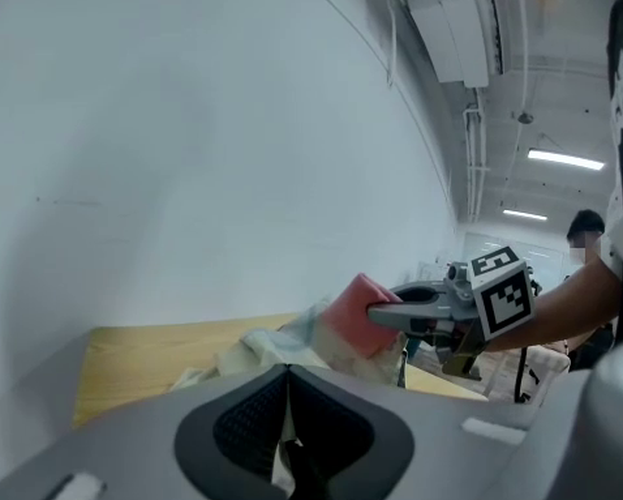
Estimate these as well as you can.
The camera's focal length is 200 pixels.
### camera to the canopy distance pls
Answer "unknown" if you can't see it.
unknown

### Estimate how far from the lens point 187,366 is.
Around 10.3 inches.

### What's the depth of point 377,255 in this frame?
It's 41.8 inches away.

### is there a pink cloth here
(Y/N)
Y

